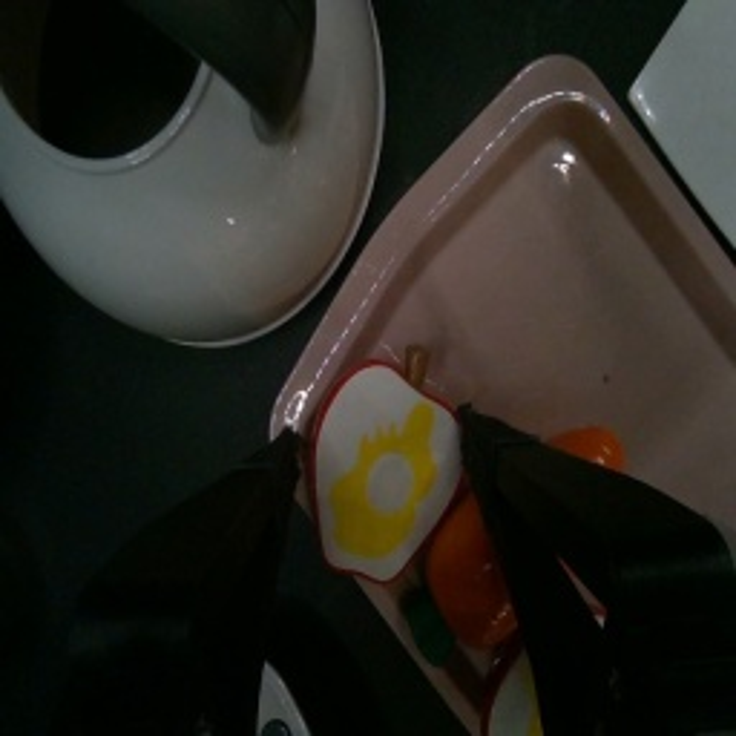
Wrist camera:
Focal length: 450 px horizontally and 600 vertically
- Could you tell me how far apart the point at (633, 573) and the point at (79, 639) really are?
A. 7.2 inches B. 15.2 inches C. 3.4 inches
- C
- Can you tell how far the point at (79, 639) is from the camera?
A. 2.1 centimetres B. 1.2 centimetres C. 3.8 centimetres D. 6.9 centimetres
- D
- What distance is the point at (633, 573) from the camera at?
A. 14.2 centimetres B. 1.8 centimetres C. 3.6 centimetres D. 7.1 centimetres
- D
